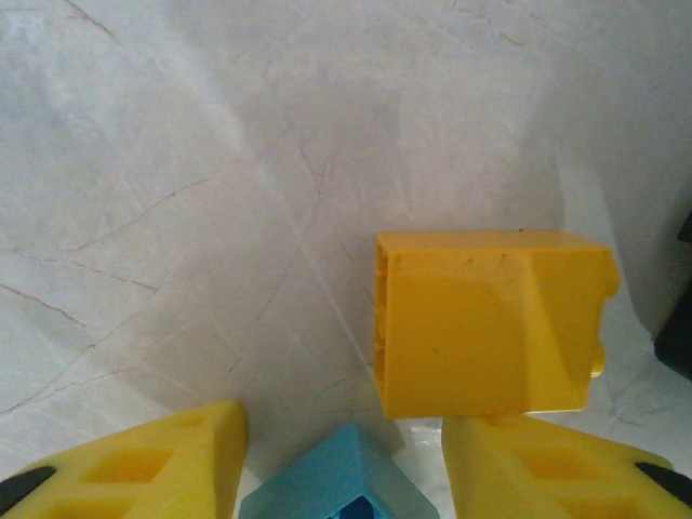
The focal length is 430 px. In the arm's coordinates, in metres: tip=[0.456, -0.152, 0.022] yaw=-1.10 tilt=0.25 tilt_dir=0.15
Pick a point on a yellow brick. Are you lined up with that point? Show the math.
Yellow brick: pixel (487, 324)
Spot straight below the gripper: (343, 421)
Offset right in the picture ~ 0.024 m
Offset up in the picture ~ 0.027 m
Picture right, in the arm's axes = (cos(yaw), sin(yaw)) = (cos(-1.10), sin(-1.10)) = (0.454, -0.891)
Picture up, in the arm's axes = (-sin(yaw), cos(yaw)) = (0.891, 0.454)
Move = offset right * picture right + offset up * picture up = 0.024 * (0.454, -0.891) + 0.027 * (0.891, 0.454) = (0.035, -0.009) m
Goal = tip + move = (0.456, -0.152) + (0.035, -0.009) = (0.491, -0.161) m
Distance to move = sqrt(0.035**2 + (-0.009)**2) = 0.036 m
Lined up (within 0.02 m)? 0.036 >= 0.02, so no
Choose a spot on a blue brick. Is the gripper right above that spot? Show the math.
Blue brick: pixel (335, 482)
Spot straight below the gripper: (343, 421)
Offset right in the picture ~ -0.002 m
Offset up in the picture ~ -0.004 m
Picture right, in the arm's axes = (cos(yaw), sin(yaw)) = (cos(-1.10), sin(-1.10)) = (0.454, -0.891)
Picture up, in the arm's axes = (-sin(yaw), cos(yaw)) = (0.891, 0.454)
Move = offset right * picture right + offset up * picture up = -0.002 * (0.454, -0.891) + (-0.004) * (0.891, 0.454) = (-0.004, 0.000) m
Goal = tip + move = (0.456, -0.152) + (-0.004, 0.000) = (0.452, -0.152) m
Distance to move = sqrt((-0.004)**2 + 0.000**2) = 0.004 m
Lined up (within 0.02 m)? 0.004 < 0.02, so yes
